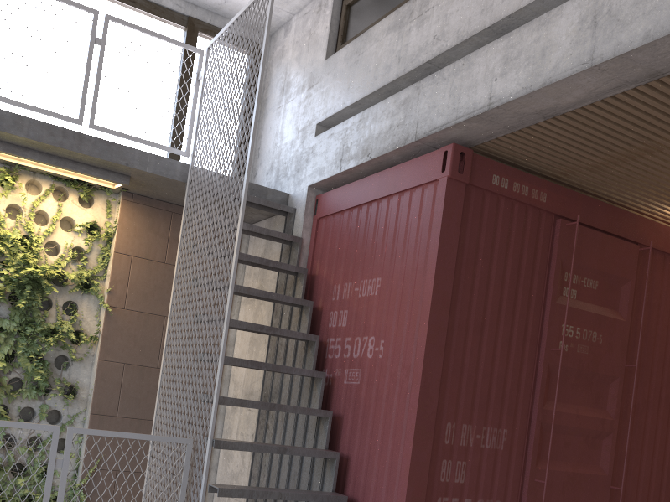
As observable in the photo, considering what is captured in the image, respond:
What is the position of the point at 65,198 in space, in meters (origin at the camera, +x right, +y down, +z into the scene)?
(-2.51, -0.48, 7.09)

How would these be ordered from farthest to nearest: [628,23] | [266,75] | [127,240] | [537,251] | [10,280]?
[266,75] > [127,240] > [10,280] > [537,251] > [628,23]

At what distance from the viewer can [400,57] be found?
573 cm

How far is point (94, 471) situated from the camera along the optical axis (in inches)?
257

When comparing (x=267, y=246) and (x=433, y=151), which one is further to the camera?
(x=267, y=246)

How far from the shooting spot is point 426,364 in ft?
15.7

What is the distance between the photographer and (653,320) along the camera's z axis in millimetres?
5988

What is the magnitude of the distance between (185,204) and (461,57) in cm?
250

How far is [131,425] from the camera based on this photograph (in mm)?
6759

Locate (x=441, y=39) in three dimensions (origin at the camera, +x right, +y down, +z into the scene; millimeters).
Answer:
(720, -1401, 5291)

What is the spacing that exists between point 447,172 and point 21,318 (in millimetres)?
4001

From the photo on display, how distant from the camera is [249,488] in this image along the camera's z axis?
4.74 m

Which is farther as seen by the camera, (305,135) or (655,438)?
(305,135)

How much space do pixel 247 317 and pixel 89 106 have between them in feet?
7.95

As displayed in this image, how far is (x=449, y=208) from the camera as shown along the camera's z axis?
197 inches

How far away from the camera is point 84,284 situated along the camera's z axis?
22.7ft

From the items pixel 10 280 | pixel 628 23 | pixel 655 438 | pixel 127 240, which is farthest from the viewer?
pixel 127 240

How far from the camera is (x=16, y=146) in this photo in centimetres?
611

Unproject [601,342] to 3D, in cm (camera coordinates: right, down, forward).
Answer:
(205, 69, 560)

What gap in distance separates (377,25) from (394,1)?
24 centimetres

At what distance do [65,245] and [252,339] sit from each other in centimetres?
191

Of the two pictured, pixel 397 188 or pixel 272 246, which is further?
pixel 272 246

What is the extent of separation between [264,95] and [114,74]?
59.8 inches
